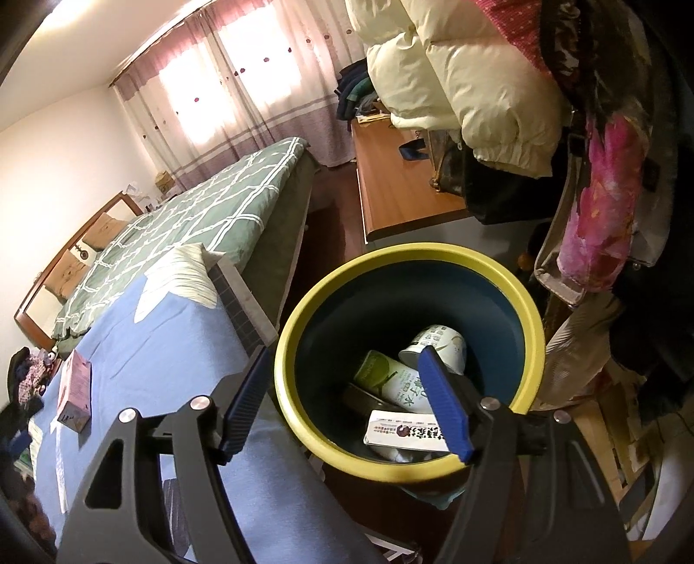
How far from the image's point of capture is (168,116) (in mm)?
2200

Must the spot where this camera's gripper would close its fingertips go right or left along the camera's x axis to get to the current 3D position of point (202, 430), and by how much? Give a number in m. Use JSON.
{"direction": "left", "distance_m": 0.043}

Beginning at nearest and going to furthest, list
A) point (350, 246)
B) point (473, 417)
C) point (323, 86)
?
point (473, 417) → point (350, 246) → point (323, 86)

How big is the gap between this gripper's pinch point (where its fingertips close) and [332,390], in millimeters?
183

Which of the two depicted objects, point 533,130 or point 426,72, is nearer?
point 533,130

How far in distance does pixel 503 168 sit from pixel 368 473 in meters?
0.28

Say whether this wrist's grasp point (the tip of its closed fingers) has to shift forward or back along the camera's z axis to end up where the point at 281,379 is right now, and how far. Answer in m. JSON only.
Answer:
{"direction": "forward", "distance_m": 0.086}

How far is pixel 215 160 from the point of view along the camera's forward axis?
266.7 centimetres

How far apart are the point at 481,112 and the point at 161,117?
11.914 feet

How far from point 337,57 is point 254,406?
3.06 metres

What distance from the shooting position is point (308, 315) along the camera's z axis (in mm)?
275

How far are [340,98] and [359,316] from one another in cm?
234.2

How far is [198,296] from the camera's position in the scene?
274 millimetres

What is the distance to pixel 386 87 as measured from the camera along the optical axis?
26.0 cm

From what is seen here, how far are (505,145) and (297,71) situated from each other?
2833mm

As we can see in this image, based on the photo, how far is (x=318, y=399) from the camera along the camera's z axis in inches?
9.92

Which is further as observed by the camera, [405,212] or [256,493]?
[405,212]

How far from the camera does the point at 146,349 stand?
0.755 ft

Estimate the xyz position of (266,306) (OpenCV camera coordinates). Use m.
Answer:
(-0.277, 0.082, 0.923)

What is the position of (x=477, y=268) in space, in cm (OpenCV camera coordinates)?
(13.4, -1.6, 24.4)

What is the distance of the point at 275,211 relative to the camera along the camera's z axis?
3.756ft

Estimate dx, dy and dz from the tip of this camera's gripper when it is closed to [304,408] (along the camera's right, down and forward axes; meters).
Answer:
(-0.035, 0.070, 0.078)

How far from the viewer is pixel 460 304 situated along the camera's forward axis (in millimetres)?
288

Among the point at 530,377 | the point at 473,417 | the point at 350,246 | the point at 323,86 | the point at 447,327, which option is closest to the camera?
the point at 473,417

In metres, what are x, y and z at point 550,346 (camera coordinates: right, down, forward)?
(0.299, 0.091, 0.293)

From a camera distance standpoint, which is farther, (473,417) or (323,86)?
(323,86)

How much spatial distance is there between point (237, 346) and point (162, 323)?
108mm
